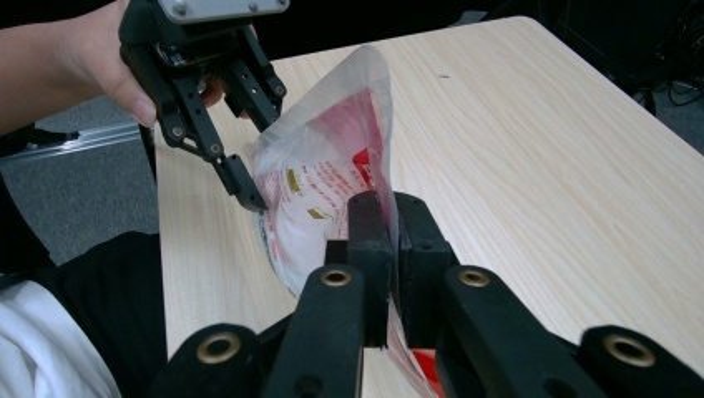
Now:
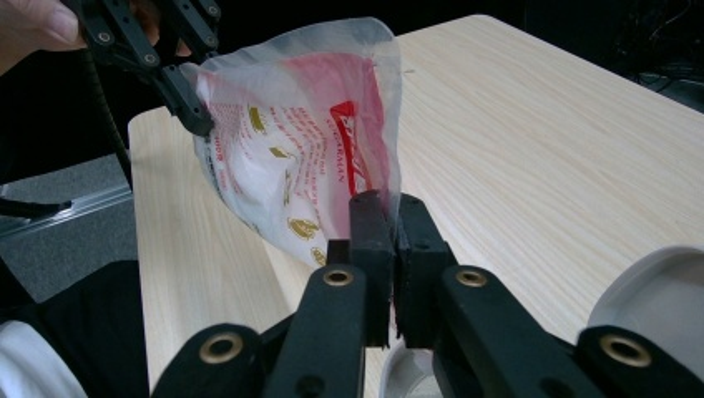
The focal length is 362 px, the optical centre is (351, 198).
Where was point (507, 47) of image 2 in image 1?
[547, 63]
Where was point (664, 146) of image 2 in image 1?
[683, 208]
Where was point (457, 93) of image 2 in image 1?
[489, 112]
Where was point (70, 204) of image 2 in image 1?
[77, 136]
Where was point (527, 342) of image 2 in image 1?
on the gripper
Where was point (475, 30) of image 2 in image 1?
[518, 37]
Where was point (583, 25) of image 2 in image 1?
[628, 23]
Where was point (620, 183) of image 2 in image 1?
[631, 241]
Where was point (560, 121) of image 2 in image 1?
[586, 162]
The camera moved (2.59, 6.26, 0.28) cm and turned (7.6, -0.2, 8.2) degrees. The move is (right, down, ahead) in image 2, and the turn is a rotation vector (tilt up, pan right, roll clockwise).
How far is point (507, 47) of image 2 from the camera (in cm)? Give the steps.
In image 1: (547, 63)
Lens distortion: small
With the camera's turn undone = (547, 63) rotated by (-7.6, 0.2, -8.2) degrees = (523, 90)
Shift in y = 90 − 47 = 43 px
Pixels from centre = 90 − 198 = -108 px
Depth = (focal length × move down − pixels from centre × move ahead) / shift = (362 × 6.26 − (-108) × 0.28) / 43 = (2266.12 − (-30.24)) / 43 = 2296.36 / 43 = 53.4 cm
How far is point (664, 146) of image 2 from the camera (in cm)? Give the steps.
In image 1: (683, 208)
Lens distortion: small
With the camera's turn undone = (683, 208) rotated by (-7.6, 0.2, -8.2) degrees = (688, 208)
Shift in y = 208 − 146 = 62 px
Pixels from centre = 208 − 198 = 10 px
Depth = (focal length × move down − pixels from centre × move ahead) / shift = (362 × 6.26 − 10 × 0.28) / 62 = (2266.12 − 2.8) / 62 = 2263.32 / 62 = 36.5 cm
